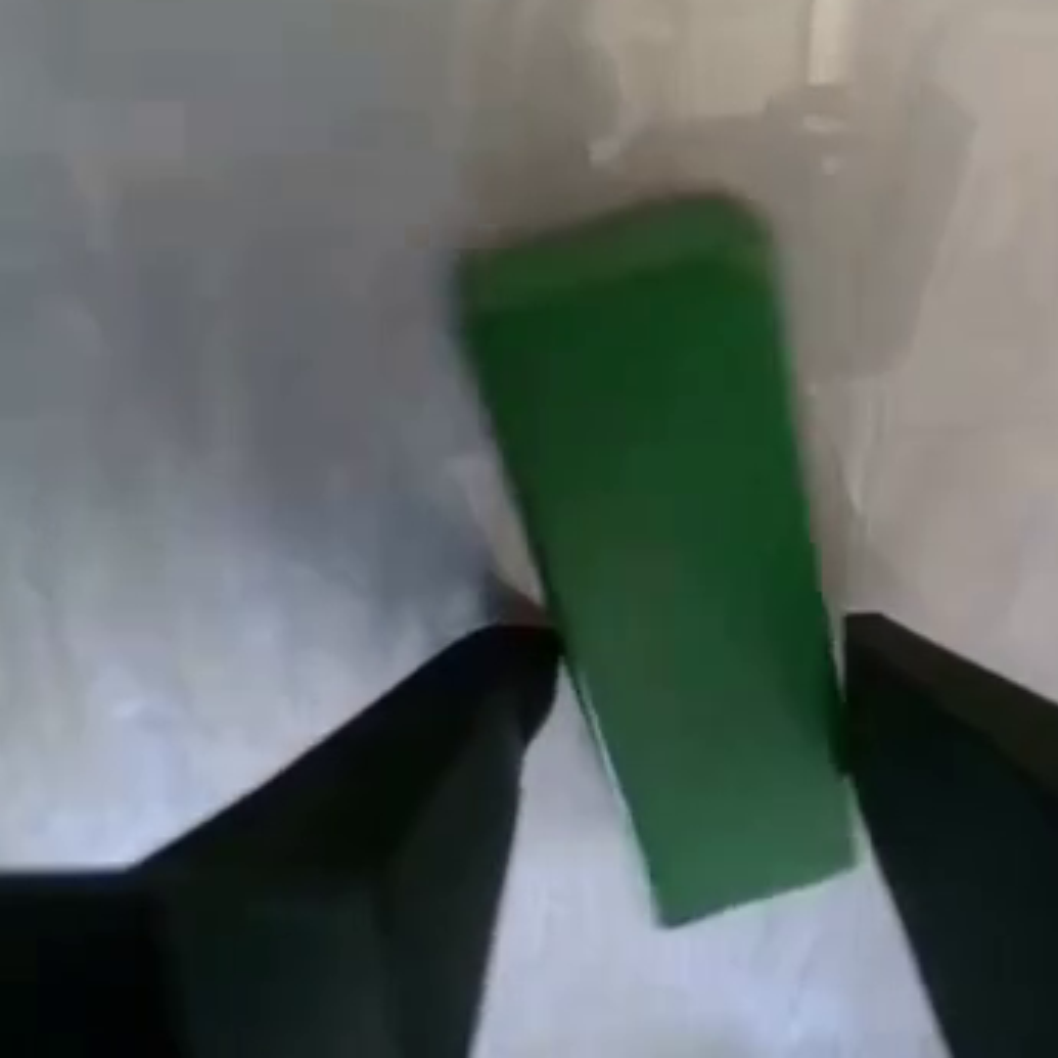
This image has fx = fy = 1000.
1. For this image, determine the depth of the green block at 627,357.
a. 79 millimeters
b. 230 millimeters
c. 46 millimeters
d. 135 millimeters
a
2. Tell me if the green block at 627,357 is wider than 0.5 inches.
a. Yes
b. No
a
